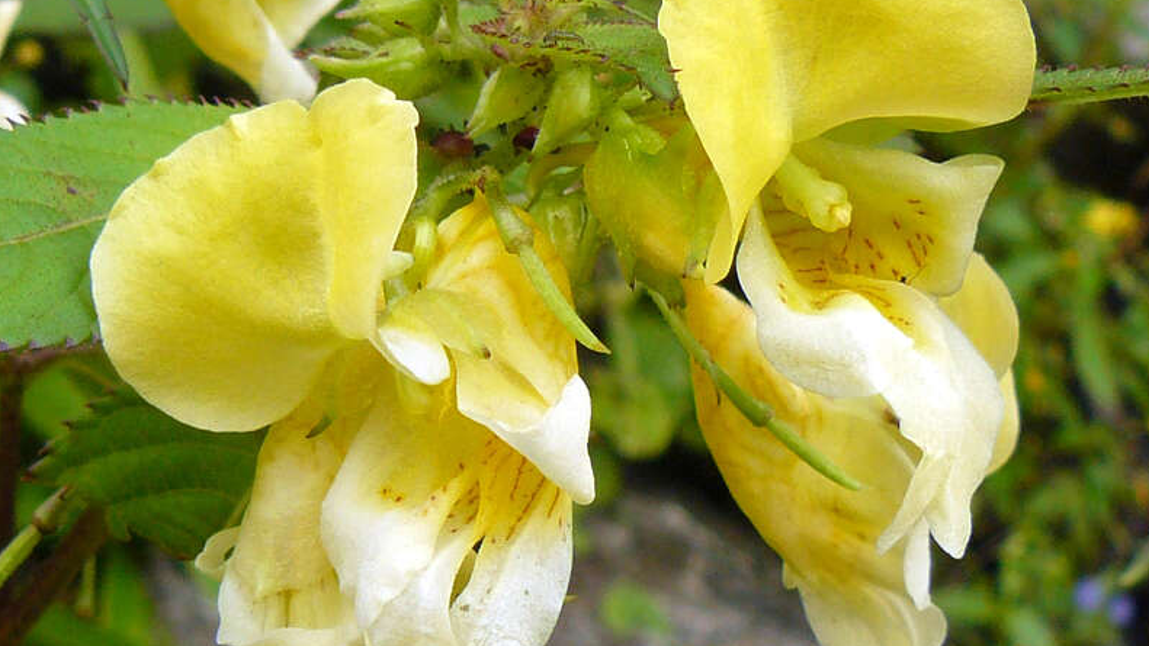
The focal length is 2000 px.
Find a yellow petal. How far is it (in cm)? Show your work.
Pixel: (840, 32)
Edges: (674, 61), (1018, 2)
Apparent size = √((1018 - 674)² + (61 - 2)²) = 349 px
True size ≈ 1.9 cm
Depth = focal length · true size / apparent size = 2000 · 1.9 / 349 = 10.9 cm
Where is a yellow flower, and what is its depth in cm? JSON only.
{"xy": [359, 404], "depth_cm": 11.3}
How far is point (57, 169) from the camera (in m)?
0.111
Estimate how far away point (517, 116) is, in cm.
11.4
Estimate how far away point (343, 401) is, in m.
0.114
